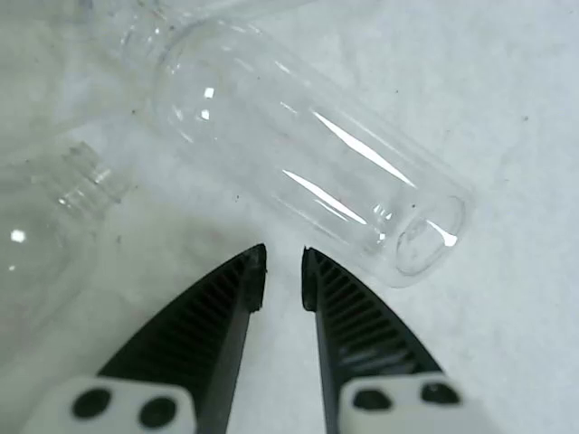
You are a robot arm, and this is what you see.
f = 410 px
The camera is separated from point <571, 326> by 16.8 cm.
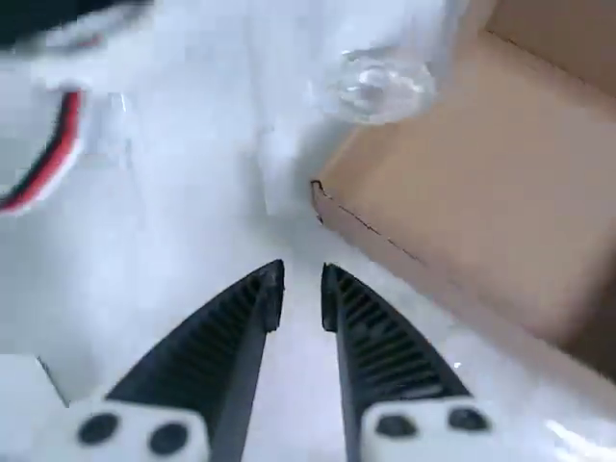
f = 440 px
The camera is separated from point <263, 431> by 20.7 cm.
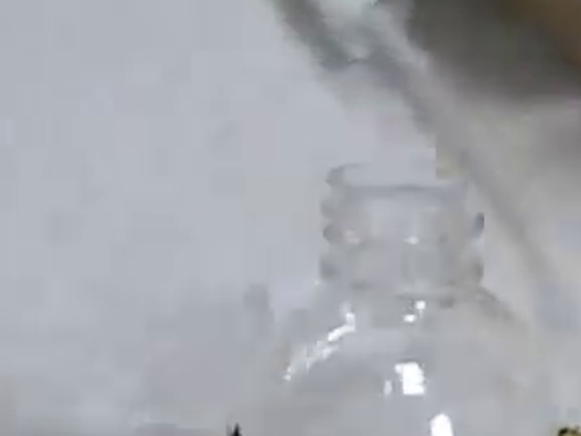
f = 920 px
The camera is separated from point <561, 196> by 22.7 cm.
